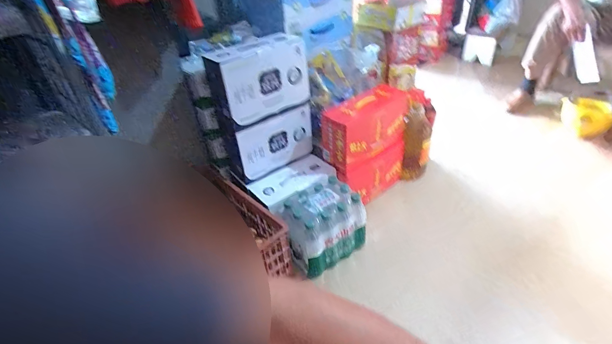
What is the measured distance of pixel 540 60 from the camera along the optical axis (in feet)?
5.953

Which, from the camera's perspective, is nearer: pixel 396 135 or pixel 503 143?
pixel 396 135

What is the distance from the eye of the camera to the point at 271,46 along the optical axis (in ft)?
3.420

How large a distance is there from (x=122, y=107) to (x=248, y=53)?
0.395 metres

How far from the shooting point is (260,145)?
1.160 m

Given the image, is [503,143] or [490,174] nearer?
[490,174]

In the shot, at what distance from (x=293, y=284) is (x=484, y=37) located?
8.883ft

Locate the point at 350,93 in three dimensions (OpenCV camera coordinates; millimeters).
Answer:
(165, -293, 1246)

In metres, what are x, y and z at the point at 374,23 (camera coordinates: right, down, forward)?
(0.261, -0.570, 1.291)

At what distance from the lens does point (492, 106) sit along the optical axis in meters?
2.008

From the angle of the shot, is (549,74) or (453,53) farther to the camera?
(453,53)

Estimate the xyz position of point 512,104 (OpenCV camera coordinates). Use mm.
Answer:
(1190, -389, 1936)

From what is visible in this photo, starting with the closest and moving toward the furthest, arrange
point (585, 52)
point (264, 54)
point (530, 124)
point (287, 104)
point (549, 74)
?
point (264, 54), point (287, 104), point (585, 52), point (530, 124), point (549, 74)

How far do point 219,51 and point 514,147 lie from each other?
1.479 meters

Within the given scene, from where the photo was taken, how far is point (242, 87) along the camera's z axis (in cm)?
103.1

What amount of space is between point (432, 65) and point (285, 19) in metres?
1.729

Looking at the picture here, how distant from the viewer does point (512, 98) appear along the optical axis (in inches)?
77.95

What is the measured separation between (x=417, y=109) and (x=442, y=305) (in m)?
0.756

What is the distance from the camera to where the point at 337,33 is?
130.4 centimetres

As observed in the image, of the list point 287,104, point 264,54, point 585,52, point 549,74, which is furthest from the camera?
point 549,74

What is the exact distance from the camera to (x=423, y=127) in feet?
4.410

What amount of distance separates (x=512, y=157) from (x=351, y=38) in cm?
97.2

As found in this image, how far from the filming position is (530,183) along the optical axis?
1470mm
